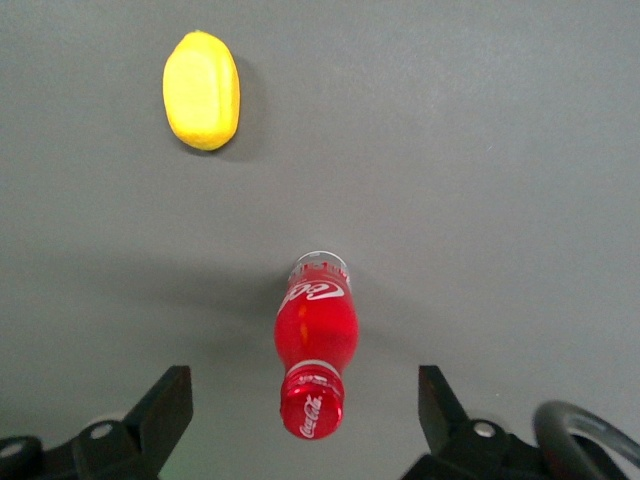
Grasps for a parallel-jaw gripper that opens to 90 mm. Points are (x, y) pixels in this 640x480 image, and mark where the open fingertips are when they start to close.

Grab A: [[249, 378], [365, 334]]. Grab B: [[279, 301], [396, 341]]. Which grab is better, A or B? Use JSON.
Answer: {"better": "A", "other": "slips"}

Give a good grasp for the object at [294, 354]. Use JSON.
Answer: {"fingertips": [[258, 374], [363, 350]]}

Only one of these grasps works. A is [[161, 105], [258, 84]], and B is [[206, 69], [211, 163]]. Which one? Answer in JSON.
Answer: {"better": "A", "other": "finger_hits_object"}

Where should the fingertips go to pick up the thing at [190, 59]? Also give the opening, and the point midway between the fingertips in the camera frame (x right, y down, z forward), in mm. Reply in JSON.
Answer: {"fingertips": [[161, 94], [255, 96]], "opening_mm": 71, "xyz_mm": [-88, -110, 291]}

